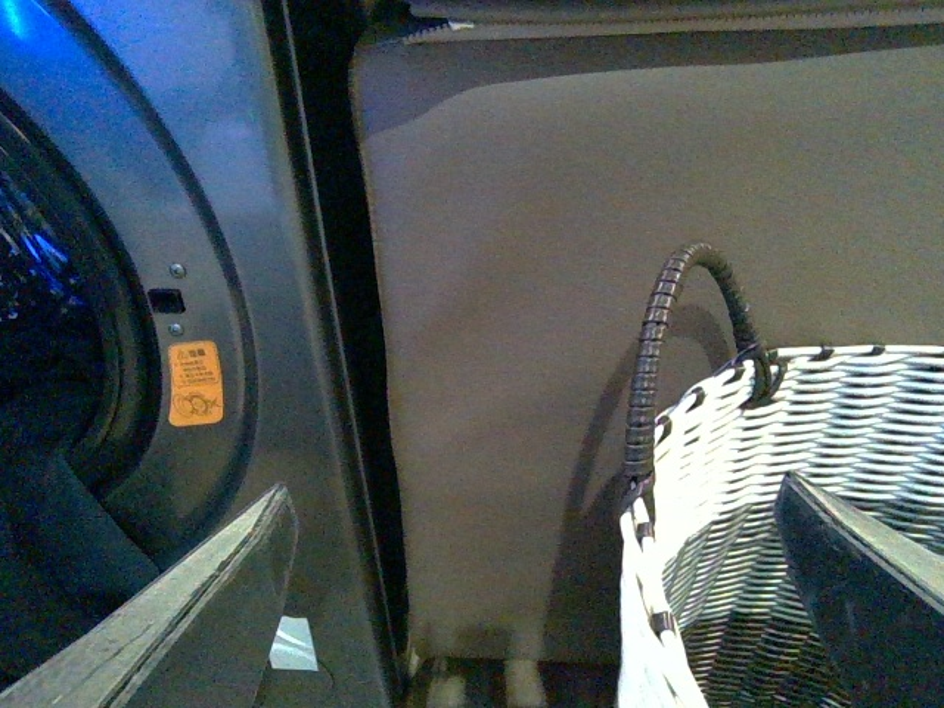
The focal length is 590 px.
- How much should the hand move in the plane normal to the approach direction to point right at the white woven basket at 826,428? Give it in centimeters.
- 20.8 cm to the right / 14.5 cm down
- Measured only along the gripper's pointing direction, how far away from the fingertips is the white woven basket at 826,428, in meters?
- 0.214 m
